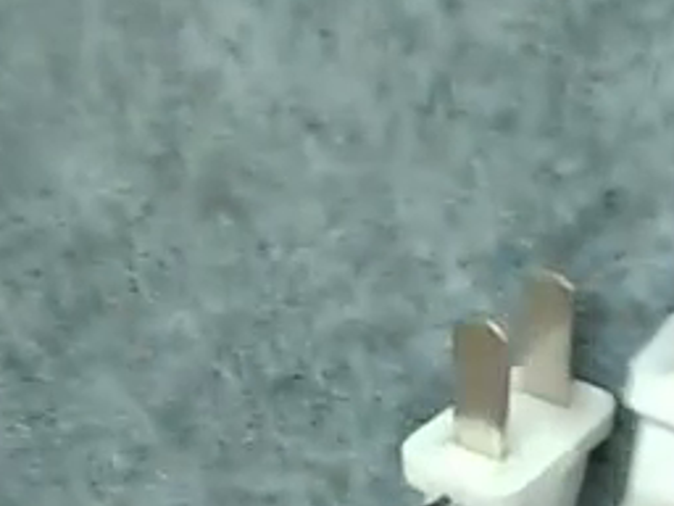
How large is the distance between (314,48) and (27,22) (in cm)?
3.4

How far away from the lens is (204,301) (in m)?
0.141

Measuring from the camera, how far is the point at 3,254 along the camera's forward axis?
0.150 m

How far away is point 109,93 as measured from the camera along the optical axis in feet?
0.455

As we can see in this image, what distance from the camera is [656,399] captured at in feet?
0.359

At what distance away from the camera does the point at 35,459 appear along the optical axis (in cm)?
15.6

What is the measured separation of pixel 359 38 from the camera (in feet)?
0.413

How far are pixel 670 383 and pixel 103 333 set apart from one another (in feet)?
0.231

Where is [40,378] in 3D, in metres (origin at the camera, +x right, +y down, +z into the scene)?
(-0.036, 0.016, 0.153)

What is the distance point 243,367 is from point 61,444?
0.029 meters

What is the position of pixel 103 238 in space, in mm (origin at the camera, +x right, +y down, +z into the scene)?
(-27, -1, 144)

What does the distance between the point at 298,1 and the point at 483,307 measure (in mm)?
37

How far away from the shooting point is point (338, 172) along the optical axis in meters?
0.130

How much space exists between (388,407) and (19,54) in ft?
0.186

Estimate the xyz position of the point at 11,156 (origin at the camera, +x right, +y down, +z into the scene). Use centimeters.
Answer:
(-3.7, -1.1, 14.6)

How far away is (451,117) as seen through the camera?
0.407 ft

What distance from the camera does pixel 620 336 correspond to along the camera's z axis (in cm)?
12.3
